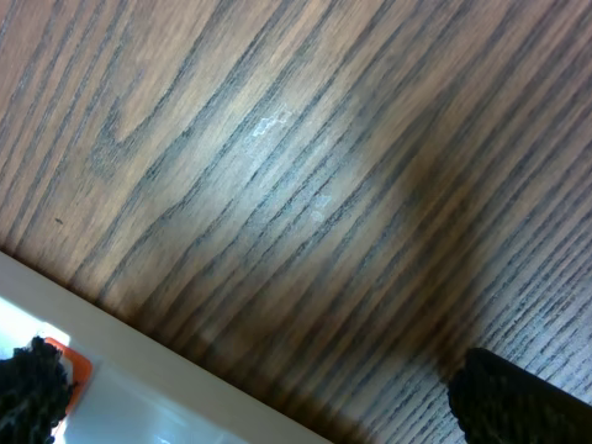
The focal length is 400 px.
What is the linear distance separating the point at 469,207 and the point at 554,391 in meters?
0.04

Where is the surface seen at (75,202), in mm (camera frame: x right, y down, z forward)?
(-65, -6, 113)

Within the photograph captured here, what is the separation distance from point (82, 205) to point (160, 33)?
53 millimetres

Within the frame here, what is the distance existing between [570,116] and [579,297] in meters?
0.04

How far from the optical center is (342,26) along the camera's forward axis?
0.10m

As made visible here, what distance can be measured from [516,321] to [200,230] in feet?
0.27

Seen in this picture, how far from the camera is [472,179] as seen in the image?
0.10 metres

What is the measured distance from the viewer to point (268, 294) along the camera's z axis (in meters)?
0.11

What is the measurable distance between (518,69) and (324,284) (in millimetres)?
67

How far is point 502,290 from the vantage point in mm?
101

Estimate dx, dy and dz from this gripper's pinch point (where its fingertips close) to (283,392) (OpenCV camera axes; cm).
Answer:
(0.3, 1.4, 1.8)

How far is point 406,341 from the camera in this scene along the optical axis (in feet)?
0.35

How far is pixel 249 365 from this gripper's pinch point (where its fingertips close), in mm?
21

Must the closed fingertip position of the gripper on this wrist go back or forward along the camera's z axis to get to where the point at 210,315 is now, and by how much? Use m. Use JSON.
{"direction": "forward", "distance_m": 0.018}

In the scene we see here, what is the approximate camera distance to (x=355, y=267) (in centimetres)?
10.5

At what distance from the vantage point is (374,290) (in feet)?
0.34

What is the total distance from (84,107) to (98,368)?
0.07 meters

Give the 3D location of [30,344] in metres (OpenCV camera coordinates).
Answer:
(-0.068, 0.031, 0.097)

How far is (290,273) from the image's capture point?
0.11 metres

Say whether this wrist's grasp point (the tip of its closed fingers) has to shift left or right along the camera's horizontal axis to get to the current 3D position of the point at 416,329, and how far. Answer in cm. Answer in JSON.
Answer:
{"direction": "right", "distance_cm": 3.7}

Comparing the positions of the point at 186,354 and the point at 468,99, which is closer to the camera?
the point at 468,99

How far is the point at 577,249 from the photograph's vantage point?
97mm

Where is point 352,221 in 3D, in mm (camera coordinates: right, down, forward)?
(14, 0, 103)
